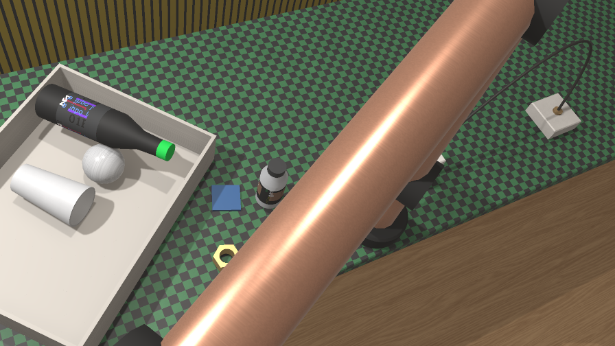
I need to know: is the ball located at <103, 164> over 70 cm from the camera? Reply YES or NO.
YES.
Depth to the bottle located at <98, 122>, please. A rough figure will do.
Roughly 94 cm.
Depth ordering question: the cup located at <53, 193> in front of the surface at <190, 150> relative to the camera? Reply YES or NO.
YES.
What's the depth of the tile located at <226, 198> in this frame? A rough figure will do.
Roughly 103 cm.
